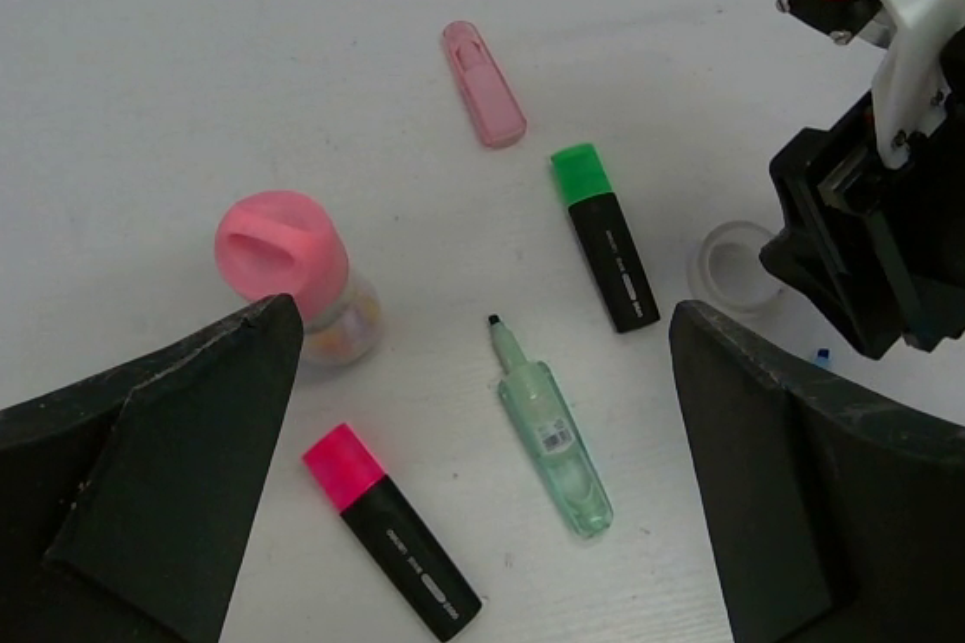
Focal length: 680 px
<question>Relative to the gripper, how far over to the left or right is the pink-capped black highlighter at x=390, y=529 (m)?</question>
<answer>left by 0.047 m</answer>
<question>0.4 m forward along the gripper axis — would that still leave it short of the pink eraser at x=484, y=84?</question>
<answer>no</answer>
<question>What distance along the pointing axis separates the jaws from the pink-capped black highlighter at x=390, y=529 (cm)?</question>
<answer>0.9 cm</answer>
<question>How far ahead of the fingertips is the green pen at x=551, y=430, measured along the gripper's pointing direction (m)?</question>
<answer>0.053 m</answer>
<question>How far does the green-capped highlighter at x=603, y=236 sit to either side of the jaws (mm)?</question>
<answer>right by 55 mm</answer>
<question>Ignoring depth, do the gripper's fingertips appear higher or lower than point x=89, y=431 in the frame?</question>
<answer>higher</answer>
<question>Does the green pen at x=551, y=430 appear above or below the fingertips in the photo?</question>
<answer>below</answer>
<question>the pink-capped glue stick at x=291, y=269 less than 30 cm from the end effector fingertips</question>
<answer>yes</answer>
